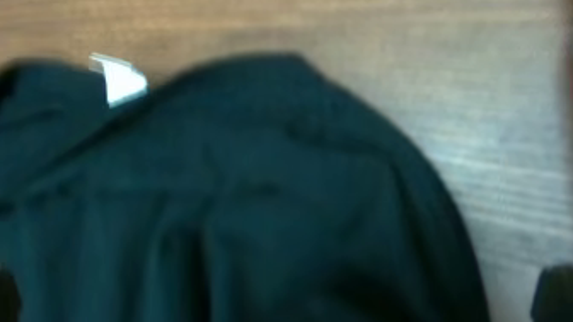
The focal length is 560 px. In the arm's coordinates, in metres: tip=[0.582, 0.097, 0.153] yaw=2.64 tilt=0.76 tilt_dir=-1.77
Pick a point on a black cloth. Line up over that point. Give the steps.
Black cloth: at (217, 220)
Where the gripper would land: (369, 270)
Offset right in the picture ≈ -0.067 m
Offset up in the picture ≈ 0.020 m
Picture right, in the arm's axes = (cos(yaw), sin(yaw)) = (cos(2.64), sin(2.64)) = (-0.877, 0.481)
Picture up, in the arm's axes = (-sin(yaw), cos(yaw)) = (-0.481, -0.877)
Move = offset right × picture right + offset up × picture up = -0.067 × (-0.877, 0.481) + 0.020 × (-0.481, -0.877) = (0.049, -0.050) m
Goal = tip + move = (0.582, 0.097) + (0.049, -0.050) = (0.631, 0.047) m
Length of the move = √(0.049² + (-0.050)²) = 0.070 m
Lined up before the move (within 0.02 m)? 0.070 ≥ 0.02, so no
